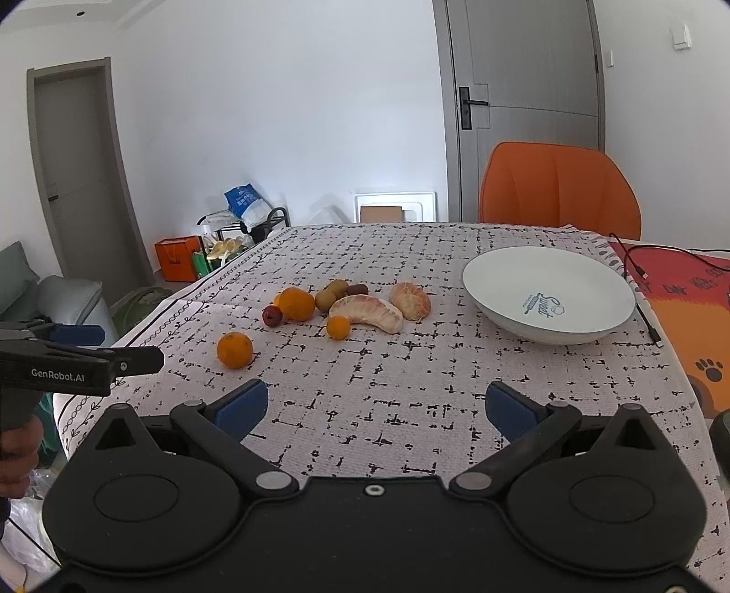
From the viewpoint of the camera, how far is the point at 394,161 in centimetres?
176.0

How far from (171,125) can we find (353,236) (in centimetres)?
226.4

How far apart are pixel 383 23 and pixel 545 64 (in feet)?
2.87

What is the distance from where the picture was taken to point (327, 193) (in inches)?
77.14

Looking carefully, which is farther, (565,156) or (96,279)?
(96,279)

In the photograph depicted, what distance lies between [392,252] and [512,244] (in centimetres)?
19.8

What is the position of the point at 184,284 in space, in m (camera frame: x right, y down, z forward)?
(-1.496, -0.134, 2.375)

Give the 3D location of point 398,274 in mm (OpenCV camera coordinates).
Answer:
(32, -37, 462)

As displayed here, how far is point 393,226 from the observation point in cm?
66.4

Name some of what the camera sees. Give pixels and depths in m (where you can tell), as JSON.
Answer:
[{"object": "black cable", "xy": [639, 271]}, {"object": "lone orange", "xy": [234, 349], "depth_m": 0.314}, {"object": "empty white bowl", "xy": [548, 293], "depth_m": 0.380}, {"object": "small tangerine", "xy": [338, 326], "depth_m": 0.348}, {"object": "small red fruit", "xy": [273, 315], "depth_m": 0.381}, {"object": "orange chair", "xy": [559, 191], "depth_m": 0.799}]

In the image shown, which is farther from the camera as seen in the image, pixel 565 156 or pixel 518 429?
pixel 565 156

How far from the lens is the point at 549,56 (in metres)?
1.23

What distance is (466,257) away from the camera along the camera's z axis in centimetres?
49.5

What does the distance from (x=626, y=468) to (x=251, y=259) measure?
2.021ft

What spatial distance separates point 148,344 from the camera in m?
0.37

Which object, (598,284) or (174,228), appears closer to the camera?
(598,284)

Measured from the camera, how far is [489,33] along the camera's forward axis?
1.26m

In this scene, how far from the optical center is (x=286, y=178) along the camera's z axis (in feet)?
6.46
